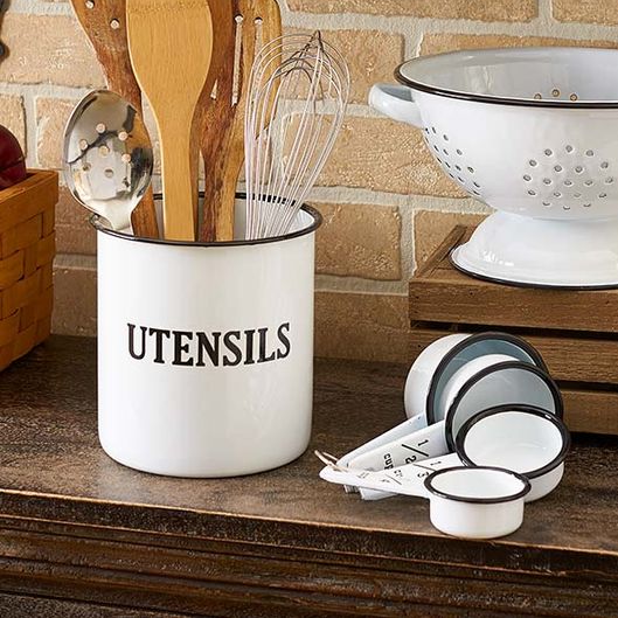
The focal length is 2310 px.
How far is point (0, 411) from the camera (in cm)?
168.3
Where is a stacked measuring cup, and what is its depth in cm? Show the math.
Position in the image: (467, 437)
Opposite edges: (365, 498), (551, 381)
Span in the image = √((551 − 365)² + (498 − 381)²) = 220 px
Physical span ≈ 14.8 cm
Distance from the camera = focal length × physical span / span in the image = 2310 × 14.8 / 220 = 155.4 cm
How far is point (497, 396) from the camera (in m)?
1.57
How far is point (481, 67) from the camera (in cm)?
172.4
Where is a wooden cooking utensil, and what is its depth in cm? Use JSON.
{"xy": [109, 20], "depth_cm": 158.1}
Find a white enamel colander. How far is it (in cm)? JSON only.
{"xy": [566, 152], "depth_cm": 158.5}
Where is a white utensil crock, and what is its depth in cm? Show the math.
Position in the image: (206, 352)
Opposite edges: (182, 476), (238, 200)
Span in the image = √((238 − 182)² + (476 − 200)²) = 282 px
Physical span ≈ 19.0 cm
Distance from the camera = focal length × physical span / span in the image = 2310 × 19.0 / 282 = 155.6 cm
